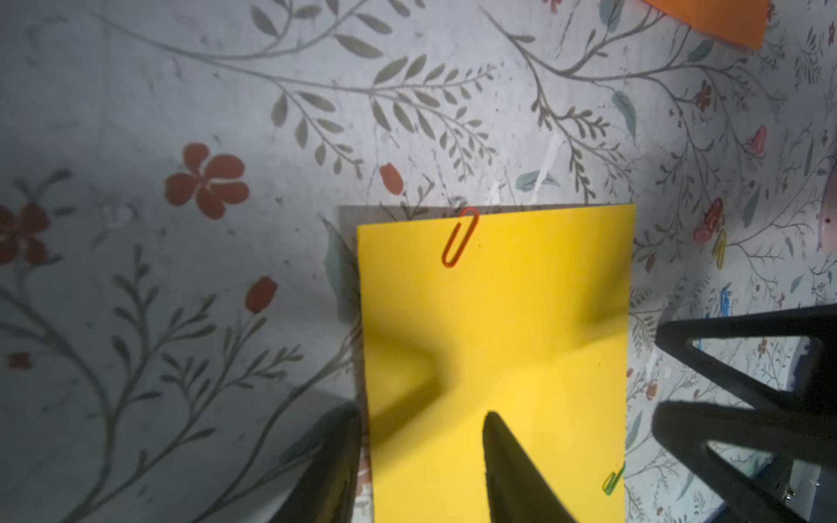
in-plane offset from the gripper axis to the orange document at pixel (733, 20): Right: 179mm, up: 127mm.
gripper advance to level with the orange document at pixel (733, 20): 144mm.
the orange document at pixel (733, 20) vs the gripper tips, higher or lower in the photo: Higher.
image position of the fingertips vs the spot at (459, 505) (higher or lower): Higher.
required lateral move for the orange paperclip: Right.
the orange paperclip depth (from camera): 105mm.
